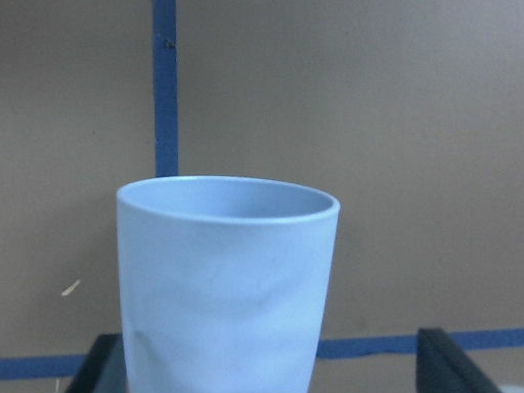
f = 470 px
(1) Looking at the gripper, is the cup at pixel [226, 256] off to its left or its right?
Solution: left
